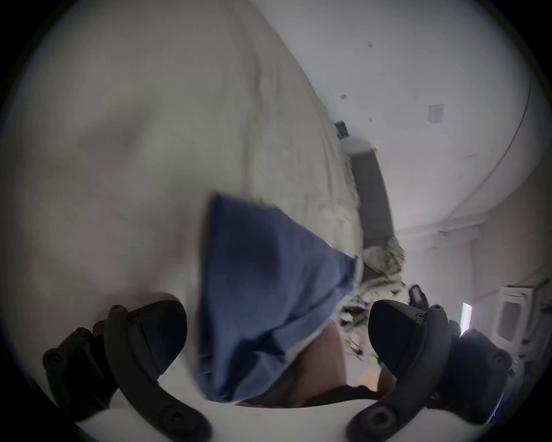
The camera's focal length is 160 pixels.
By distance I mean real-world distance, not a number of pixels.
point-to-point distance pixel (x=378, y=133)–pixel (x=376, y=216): 74.9 cm
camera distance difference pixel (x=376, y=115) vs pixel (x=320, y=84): 16.2 cm
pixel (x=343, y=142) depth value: 127.0 cm
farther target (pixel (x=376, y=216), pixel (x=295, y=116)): pixel (x=376, y=216)
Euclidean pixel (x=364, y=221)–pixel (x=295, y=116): 101.5 cm
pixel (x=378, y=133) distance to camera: 110.0 cm
